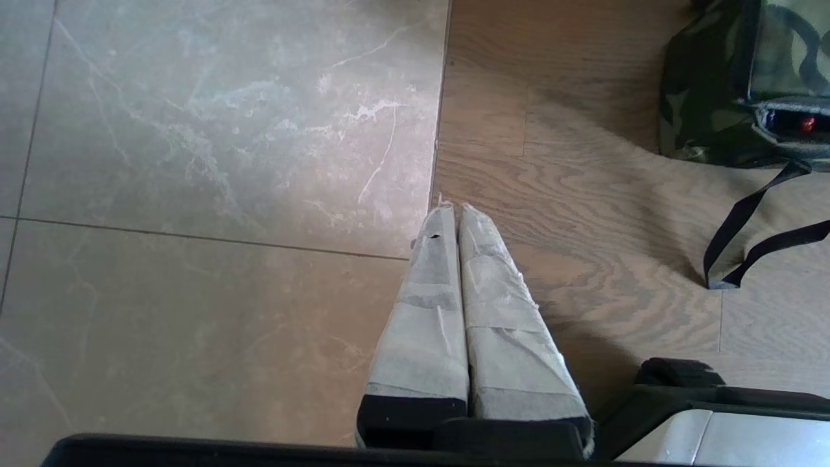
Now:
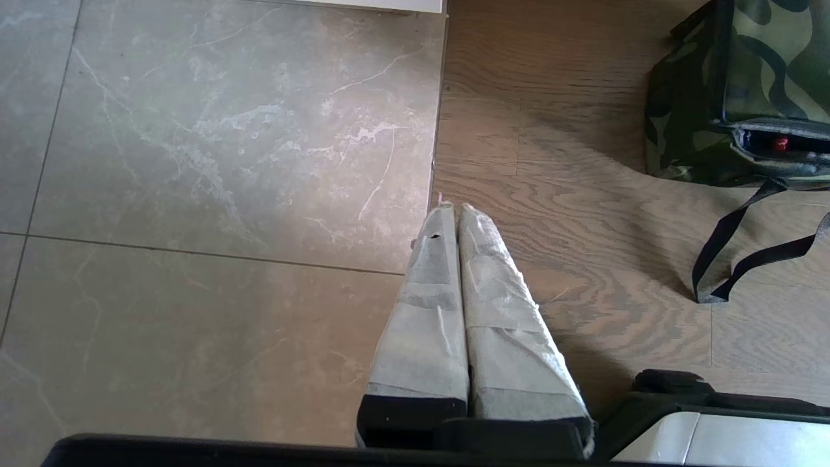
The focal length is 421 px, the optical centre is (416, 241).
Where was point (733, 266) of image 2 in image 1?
[746, 251]
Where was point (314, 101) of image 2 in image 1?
[311, 77]
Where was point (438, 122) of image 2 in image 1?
[441, 99]
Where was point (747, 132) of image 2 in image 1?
[771, 112]
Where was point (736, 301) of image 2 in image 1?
[748, 287]
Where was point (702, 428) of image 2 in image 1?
[713, 426]
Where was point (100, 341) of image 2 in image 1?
[98, 326]
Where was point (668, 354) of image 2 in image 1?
[676, 341]
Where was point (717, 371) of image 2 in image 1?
[725, 358]
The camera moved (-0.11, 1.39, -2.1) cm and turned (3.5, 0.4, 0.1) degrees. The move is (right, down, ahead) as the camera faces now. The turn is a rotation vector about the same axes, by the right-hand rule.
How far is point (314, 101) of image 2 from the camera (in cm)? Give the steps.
Match in image 1: (311, 77)
Lens distortion: small
Without the rotation = (311, 77) rotated by (-3.5, -0.4, -0.1) degrees = (310, 106)
Disparity in y = 106 - 101 = 5 px, too small to triangulate
Depth ~ 66.8 cm
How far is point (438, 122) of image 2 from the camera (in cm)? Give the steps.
Match in image 1: (441, 99)
Lens distortion: small
Without the rotation = (441, 99) rotated by (-3.5, -0.4, -0.1) degrees = (437, 127)
Disparity in y = 127 - 122 = 5 px, too small to triangulate
Depth ~ 66.3 cm
